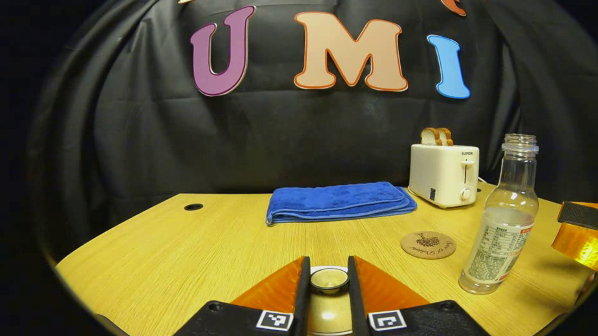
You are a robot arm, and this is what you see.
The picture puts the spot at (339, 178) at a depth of 598mm.
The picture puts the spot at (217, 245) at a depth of 307mm.
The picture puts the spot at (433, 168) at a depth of 401mm.
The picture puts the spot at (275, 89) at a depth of 547mm.
